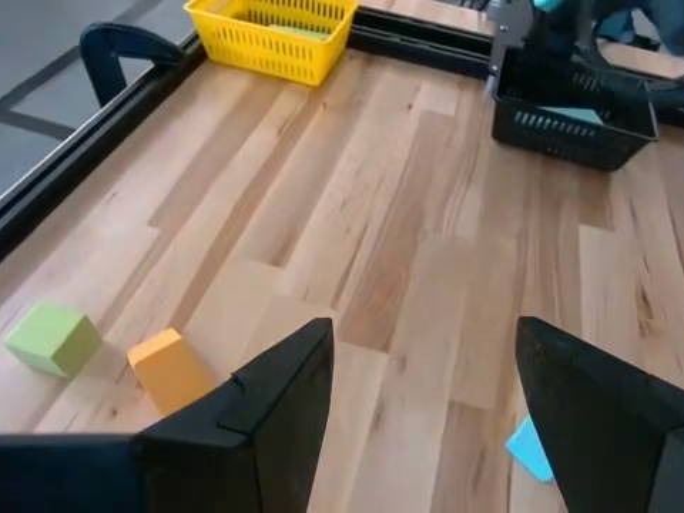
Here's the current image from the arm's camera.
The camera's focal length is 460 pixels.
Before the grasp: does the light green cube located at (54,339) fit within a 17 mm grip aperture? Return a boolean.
false

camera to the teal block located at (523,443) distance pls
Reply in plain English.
Looks like 269 mm.

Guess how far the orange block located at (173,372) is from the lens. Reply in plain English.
Maybe 263 mm.

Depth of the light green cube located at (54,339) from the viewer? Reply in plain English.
Depth: 253 mm.

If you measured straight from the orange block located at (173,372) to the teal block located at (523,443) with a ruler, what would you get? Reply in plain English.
They're about 207 mm apart.

